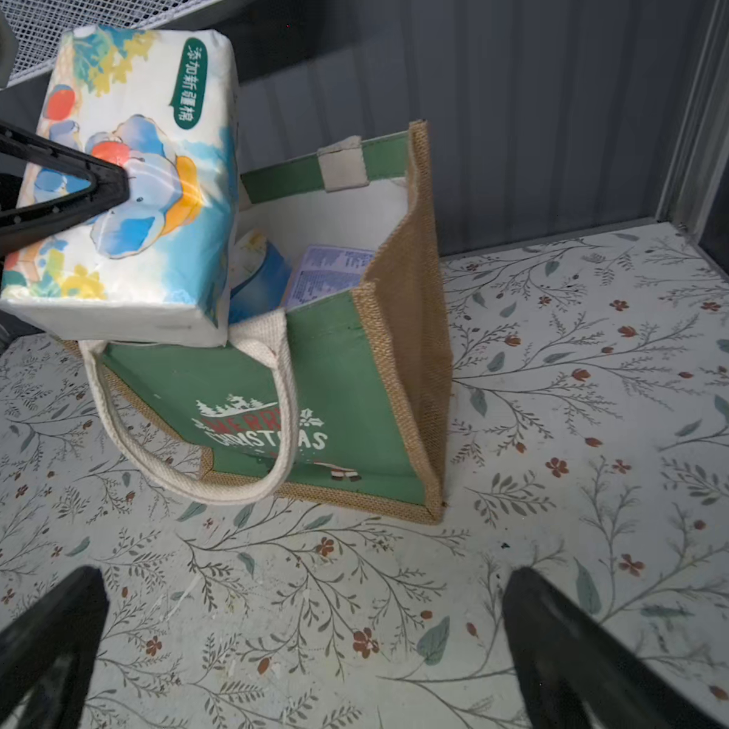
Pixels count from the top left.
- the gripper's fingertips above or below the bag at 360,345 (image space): below
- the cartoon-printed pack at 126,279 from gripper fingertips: 5.8 inches
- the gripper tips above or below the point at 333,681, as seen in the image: above
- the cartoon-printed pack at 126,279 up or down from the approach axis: up
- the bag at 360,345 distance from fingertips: 5.9 inches
